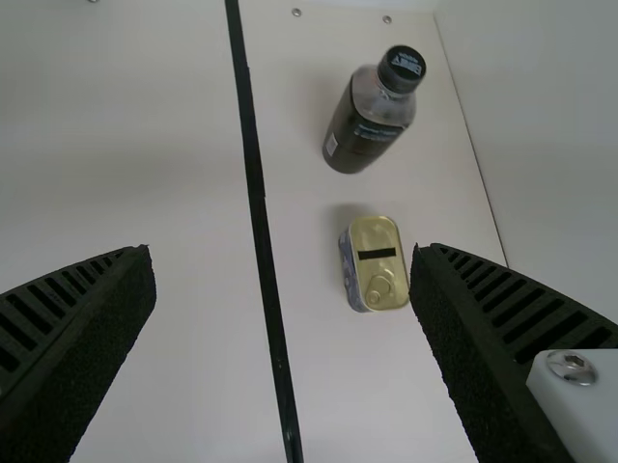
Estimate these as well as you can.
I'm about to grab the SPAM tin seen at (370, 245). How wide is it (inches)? Approx. 2.5 in.
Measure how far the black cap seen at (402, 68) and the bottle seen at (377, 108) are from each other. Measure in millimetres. Approx. 42 mm.
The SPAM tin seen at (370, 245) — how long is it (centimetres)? Approx. 9.8 cm.
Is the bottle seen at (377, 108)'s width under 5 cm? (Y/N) N.
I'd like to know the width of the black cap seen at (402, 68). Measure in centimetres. Approx. 3.8 cm.
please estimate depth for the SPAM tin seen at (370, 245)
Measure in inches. Approx. 15.7 in.
